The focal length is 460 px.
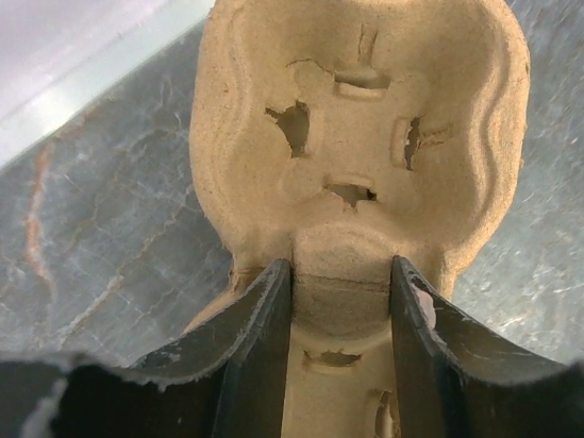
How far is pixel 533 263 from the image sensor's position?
26.4 cm

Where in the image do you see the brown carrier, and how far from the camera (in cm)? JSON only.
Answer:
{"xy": [356, 134], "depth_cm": 18.3}

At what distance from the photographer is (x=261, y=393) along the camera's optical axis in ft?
0.294

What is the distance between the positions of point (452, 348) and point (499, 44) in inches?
4.21

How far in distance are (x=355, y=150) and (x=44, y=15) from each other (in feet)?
0.560

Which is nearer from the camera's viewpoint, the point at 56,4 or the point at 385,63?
the point at 385,63

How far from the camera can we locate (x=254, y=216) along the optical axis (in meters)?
0.157

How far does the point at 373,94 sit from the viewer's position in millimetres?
181

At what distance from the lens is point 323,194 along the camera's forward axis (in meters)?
0.181

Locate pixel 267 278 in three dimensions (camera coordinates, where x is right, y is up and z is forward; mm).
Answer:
(-6, -16, 125)

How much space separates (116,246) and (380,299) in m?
0.170

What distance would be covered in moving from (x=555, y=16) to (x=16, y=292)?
1.175 ft

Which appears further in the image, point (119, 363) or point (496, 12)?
point (119, 363)

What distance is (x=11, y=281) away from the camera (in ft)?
0.862

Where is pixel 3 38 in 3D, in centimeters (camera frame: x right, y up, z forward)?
(-13.7, 8.6, 23.4)

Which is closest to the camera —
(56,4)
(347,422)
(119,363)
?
(347,422)

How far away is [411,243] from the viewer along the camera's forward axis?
149mm

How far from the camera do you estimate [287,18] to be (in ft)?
0.523
